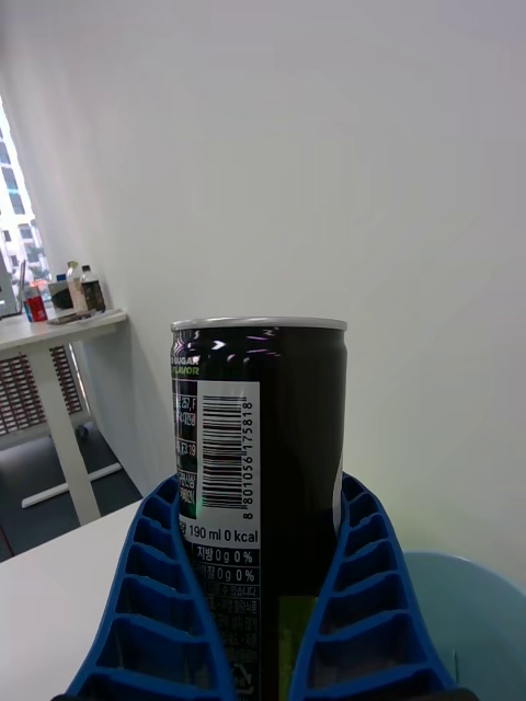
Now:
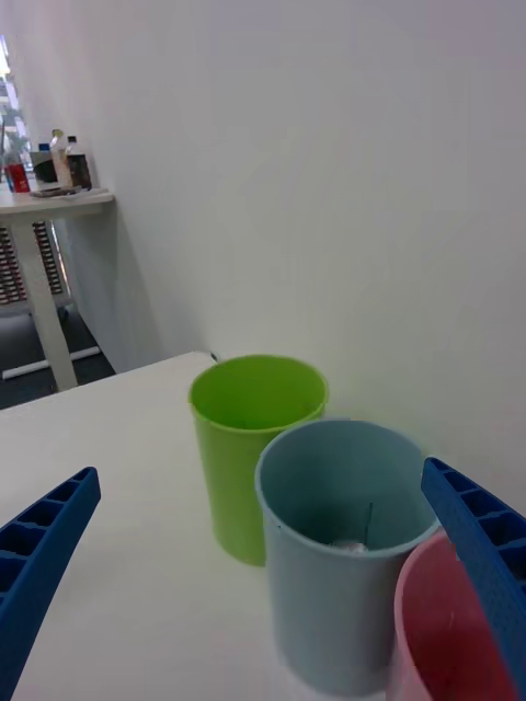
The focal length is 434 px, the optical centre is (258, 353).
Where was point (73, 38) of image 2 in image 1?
[86, 184]
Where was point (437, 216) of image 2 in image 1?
[466, 303]
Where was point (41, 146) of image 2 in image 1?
[58, 277]
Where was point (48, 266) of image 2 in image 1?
[67, 386]
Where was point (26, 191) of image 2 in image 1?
[44, 319]
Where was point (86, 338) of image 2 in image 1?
[106, 456]
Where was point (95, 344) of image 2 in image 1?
[116, 460]
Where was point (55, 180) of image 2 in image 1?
[71, 306]
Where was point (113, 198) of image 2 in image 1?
[126, 317]
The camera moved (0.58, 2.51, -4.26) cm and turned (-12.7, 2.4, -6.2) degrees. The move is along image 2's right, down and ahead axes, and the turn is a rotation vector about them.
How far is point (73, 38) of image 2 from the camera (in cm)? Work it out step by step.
Same point in image 1: (86, 184)
Lens distortion: too large to triangulate
Estimated depth ≈ 138.1 cm
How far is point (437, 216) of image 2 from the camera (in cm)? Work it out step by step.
Same point in image 1: (466, 303)
Lens distortion: small
Corrected for the turn = (466, 303) rotated by (12.7, -2.4, 6.2) degrees = (462, 227)
Disparity in x = 462 − 437 = 25 px
Pixels from centre = 462 − 258 = 204 px
Depth = (focal length × move right − pixels from centre × move ahead) ÷ disparity = (434 × 0.58 − 204 × (-4.26)) ÷ 25 = (251.72 − (-869.04)) ÷ 25 = 1120.76 ÷ 25 = 44.8 cm
